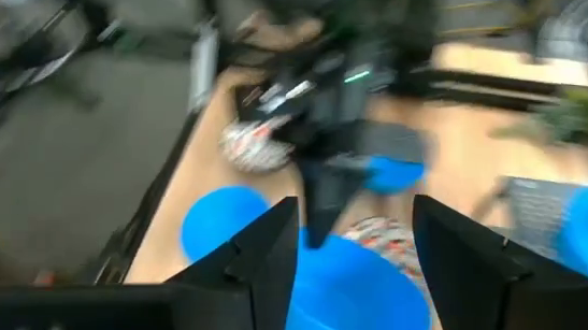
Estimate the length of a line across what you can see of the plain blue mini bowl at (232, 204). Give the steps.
Actual size ≈ 11.3 cm
Opposite edges: (181, 241), (255, 191)
Size in pixels = √((255 - 181)² + (241 - 191)²) = 89 px
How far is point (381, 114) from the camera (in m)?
0.65
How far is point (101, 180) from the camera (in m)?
1.22
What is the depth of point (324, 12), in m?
0.23
